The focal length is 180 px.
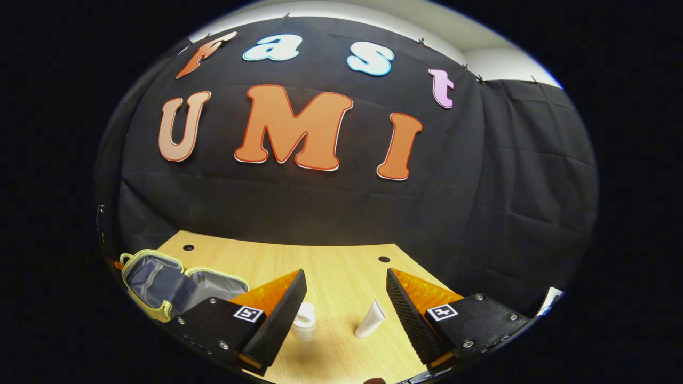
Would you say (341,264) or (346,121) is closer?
(346,121)

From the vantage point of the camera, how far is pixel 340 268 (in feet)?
1.93

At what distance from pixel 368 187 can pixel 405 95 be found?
47.0 cm

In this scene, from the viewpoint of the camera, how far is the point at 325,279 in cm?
51.2

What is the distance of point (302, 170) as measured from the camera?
571mm

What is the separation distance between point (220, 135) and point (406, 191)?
0.79 meters

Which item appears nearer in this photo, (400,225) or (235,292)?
(235,292)

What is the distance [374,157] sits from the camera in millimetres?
623

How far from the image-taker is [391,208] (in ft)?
2.42

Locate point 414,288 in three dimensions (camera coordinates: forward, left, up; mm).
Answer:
(100, -52, -75)

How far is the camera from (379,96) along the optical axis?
0.53 meters

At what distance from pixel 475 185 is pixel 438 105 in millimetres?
524

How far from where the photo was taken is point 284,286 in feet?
0.37

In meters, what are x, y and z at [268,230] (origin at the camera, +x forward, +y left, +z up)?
(0.631, 0.297, -0.151)

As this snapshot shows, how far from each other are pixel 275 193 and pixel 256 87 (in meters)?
0.44

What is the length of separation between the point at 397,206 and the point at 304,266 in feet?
1.59

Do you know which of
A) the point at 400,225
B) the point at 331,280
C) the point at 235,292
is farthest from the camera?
the point at 400,225

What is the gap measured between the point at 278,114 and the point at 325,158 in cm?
24.0

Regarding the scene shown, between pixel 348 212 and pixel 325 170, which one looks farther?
pixel 348 212

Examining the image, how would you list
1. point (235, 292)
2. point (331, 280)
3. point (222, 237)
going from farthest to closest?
point (222, 237) > point (331, 280) > point (235, 292)

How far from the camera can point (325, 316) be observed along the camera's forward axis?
1.132 ft

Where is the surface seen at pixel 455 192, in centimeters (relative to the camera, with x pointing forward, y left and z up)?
(76.2, -59.3, 2.5)

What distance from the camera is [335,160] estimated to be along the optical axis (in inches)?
23.06
